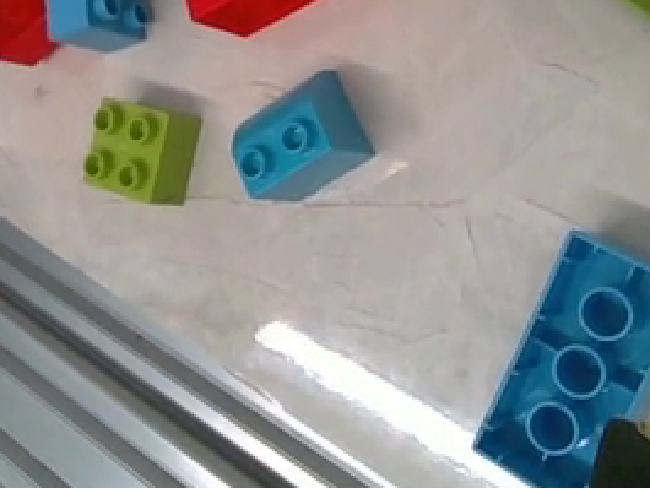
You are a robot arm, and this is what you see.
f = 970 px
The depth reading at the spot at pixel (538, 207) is 0.277 m.
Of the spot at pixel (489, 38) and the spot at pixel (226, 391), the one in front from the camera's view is the spot at pixel (489, 38).
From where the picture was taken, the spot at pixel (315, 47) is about 0.311 m away.
